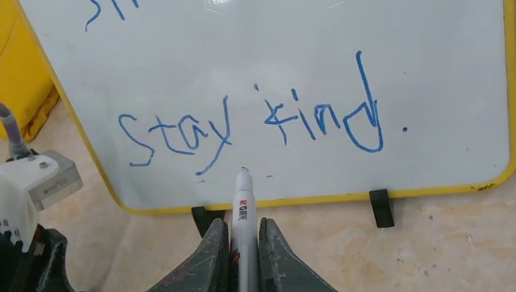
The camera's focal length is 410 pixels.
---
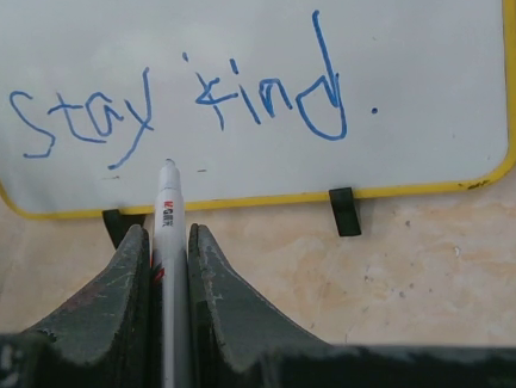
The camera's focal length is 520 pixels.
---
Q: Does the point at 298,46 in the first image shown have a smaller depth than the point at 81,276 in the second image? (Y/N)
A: Y.
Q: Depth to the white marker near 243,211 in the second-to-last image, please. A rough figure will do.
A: Around 0.15 meters.
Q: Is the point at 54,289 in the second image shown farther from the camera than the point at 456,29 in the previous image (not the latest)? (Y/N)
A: Y.
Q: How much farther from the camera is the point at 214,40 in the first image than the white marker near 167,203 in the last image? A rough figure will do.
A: 0.13 meters.
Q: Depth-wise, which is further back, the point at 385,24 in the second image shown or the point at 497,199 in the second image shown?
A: The point at 497,199 in the second image shown.
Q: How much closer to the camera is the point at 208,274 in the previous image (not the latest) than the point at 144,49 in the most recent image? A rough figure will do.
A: 0.20 meters.
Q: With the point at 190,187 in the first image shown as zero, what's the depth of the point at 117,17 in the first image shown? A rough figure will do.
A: Around -0.05 meters.
